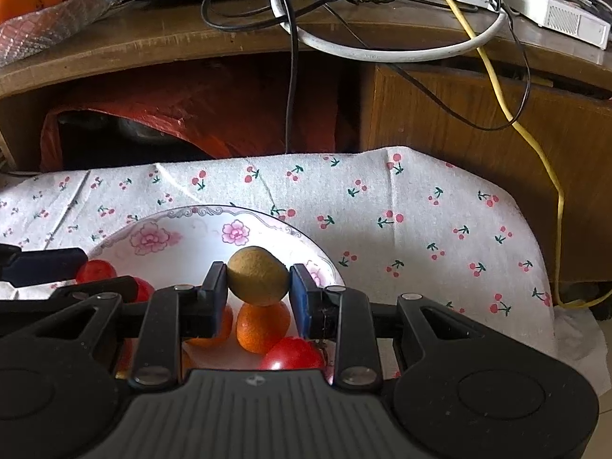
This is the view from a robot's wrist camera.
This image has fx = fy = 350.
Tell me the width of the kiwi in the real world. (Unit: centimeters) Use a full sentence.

The real-world width of the kiwi is close to 3 centimeters.

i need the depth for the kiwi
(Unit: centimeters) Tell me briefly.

The kiwi sits 13 centimeters from the camera.

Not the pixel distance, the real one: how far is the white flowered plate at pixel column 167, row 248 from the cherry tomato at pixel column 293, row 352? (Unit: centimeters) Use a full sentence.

The estimated distance from the cherry tomato at pixel column 293, row 352 to the white flowered plate at pixel column 167, row 248 is 12 centimeters.

